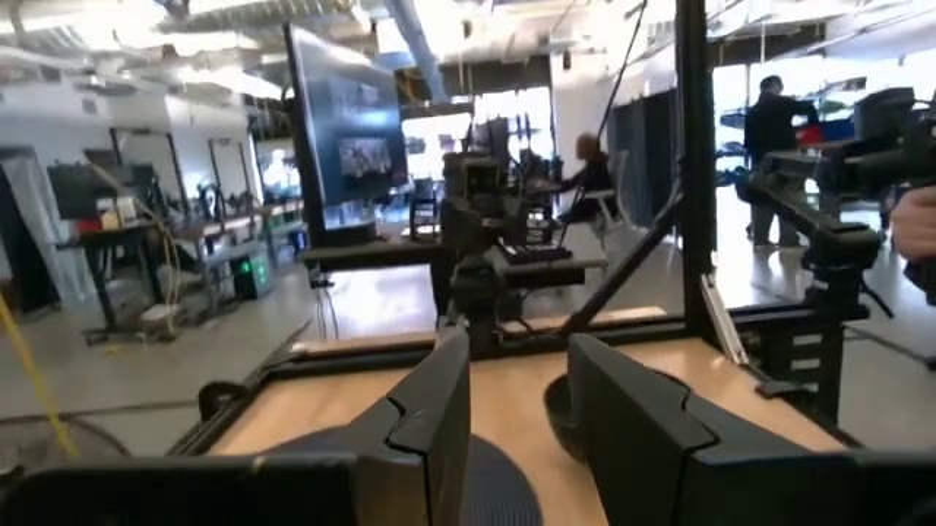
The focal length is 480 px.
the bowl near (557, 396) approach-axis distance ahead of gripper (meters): 0.338
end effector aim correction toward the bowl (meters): 0.082 right, 0.250 down
